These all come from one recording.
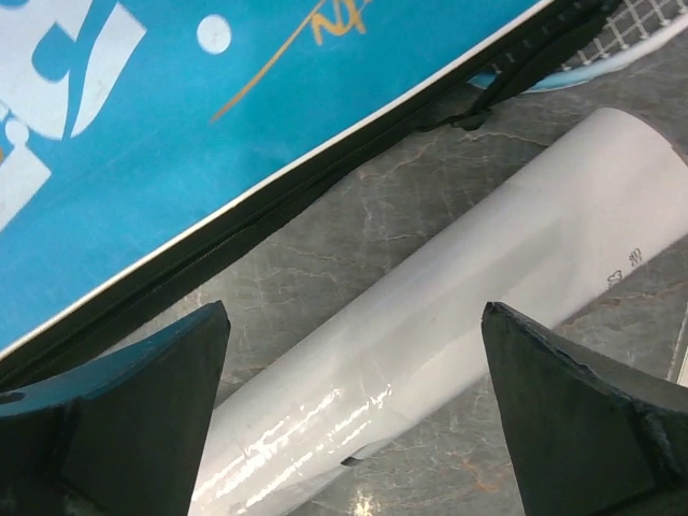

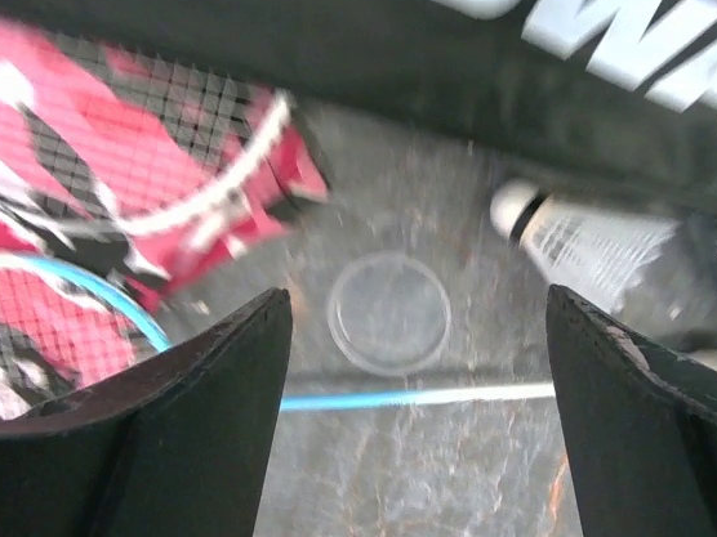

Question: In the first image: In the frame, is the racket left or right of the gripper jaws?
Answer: right

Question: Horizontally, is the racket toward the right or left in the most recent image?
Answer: left

